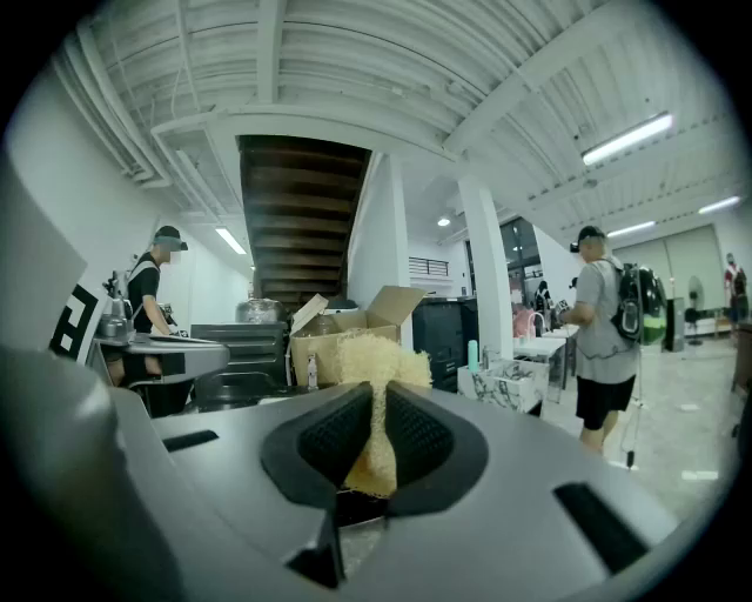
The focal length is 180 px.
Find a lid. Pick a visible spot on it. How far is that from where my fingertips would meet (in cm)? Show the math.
Where the fingertips would meet: pixel (367, 381), depth ≈ 10.7 cm
Lid: pixel (393, 303), depth ≈ 117.2 cm
Forward = object depth − fingertip depth = 117.2 − 10.7 = 106.5 cm
Right of the fingertips ≈ 10.5 cm
Down from the fingertips ≈ -1.6 cm
Total distance = √(forward² + right² + down²) = √(106.5² + 10.5² + (-1.6)²) = 107.0 cm
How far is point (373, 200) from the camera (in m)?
1.80
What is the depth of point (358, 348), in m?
0.12
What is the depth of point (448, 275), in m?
5.31
